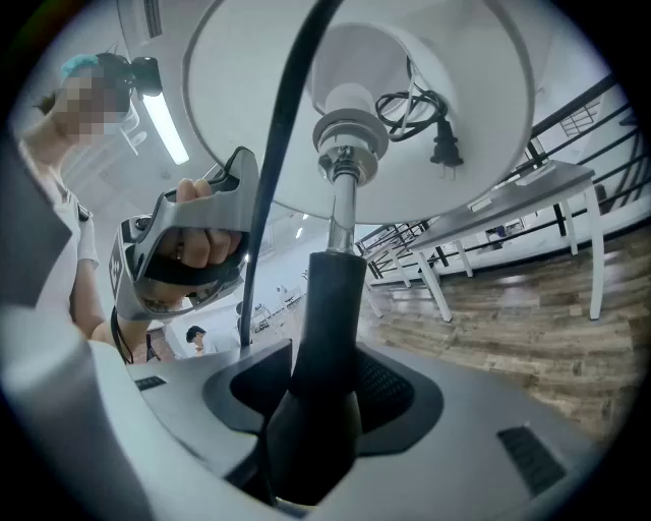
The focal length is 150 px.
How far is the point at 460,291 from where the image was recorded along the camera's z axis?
126.6 centimetres

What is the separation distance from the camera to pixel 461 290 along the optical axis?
4.153 feet

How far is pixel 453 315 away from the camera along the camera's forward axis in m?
1.082

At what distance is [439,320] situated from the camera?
1161mm

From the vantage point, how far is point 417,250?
103.8cm

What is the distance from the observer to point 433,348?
0.949 m

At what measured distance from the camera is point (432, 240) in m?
0.894

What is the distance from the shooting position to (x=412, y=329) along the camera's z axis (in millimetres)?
1316

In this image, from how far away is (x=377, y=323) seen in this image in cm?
181.0
